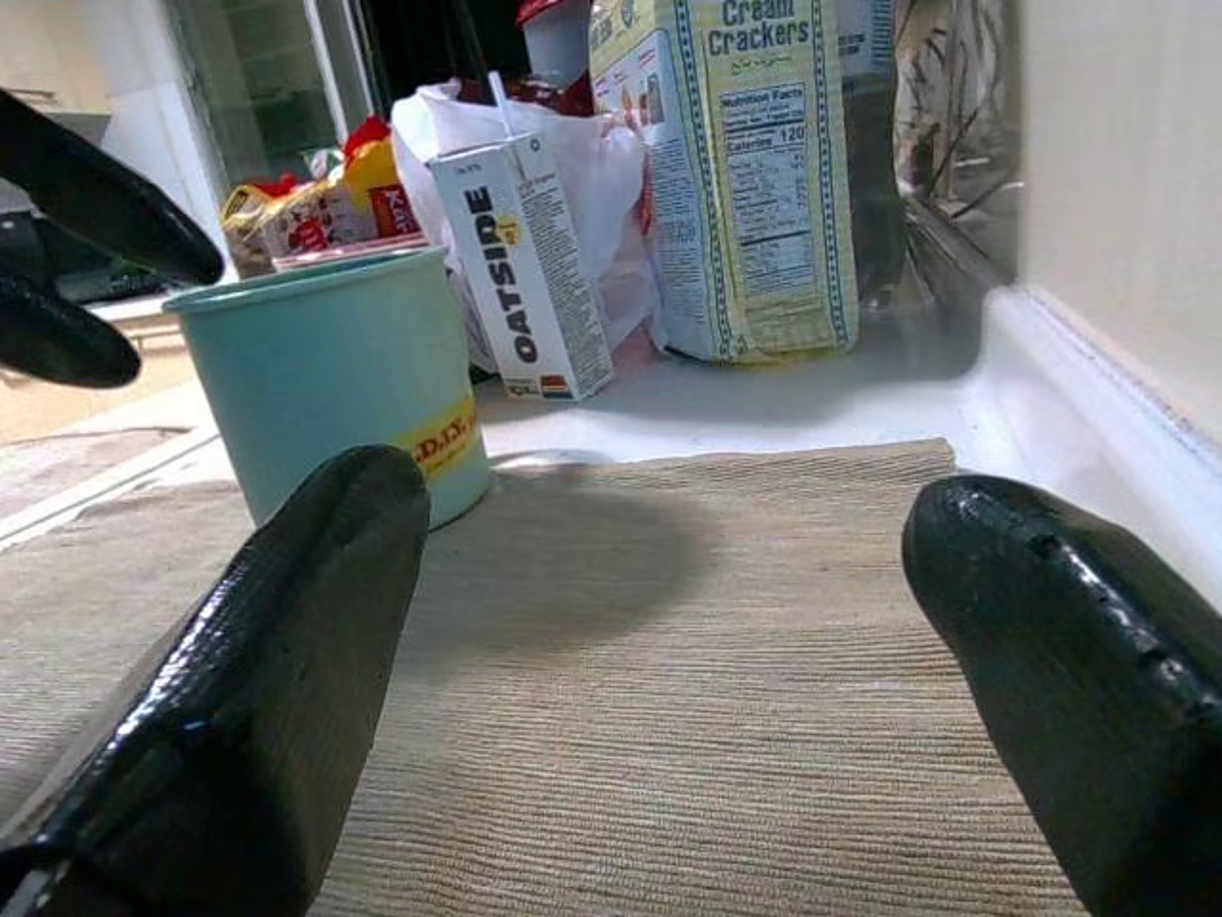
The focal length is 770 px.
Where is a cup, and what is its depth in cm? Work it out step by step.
Location: (335, 373)
Opposite edges: (220, 429), (469, 376)
Apparent span = √((469 − 220)² + (429 − 376)²) = 255 px
Real span ≈ 7.1 cm
Distance = focal length × real span / apparent span = 770 × 7.1 / 255 = 21.4 cm
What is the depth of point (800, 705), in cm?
12.9
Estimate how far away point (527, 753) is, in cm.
13.0
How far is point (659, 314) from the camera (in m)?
0.369
